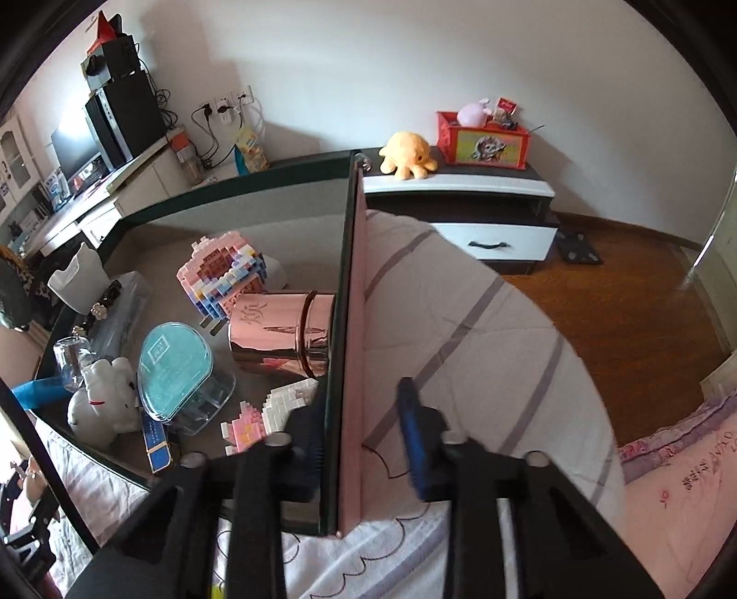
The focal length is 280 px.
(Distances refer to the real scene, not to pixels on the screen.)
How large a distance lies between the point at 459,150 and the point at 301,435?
3.476 ft

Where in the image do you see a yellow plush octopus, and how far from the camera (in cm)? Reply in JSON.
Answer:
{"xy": [408, 154], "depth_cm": 81.0}

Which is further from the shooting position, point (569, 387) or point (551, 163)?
point (551, 163)

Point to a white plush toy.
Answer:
[104, 401]

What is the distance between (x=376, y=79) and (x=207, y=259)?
1.088m

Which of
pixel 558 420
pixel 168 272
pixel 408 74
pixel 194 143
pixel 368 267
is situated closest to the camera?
pixel 558 420

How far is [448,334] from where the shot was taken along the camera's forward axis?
16.1 centimetres

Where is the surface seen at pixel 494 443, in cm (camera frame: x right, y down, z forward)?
(6.6, 6.4, 12.1)

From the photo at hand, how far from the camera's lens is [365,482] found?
12.1 cm

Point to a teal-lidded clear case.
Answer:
[178,368]

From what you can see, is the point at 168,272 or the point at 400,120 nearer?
the point at 168,272

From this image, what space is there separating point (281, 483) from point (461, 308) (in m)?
0.143

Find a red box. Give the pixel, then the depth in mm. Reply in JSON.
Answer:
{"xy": [484, 138], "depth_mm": 798}

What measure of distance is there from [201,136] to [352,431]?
136.9cm

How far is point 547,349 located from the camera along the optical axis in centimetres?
14.6

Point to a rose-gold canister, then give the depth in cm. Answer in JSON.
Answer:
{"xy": [281, 331], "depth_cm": 12.6}

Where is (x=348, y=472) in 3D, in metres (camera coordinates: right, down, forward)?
(-0.005, 0.057, 0.093)

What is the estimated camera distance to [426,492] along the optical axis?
0.206 ft

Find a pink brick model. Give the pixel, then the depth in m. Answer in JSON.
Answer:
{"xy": [226, 281], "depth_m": 0.145}

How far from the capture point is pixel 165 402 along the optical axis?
116 mm

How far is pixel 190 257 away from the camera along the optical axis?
0.235 meters

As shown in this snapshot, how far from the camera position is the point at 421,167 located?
0.843 meters

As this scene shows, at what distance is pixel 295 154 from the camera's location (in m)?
1.069
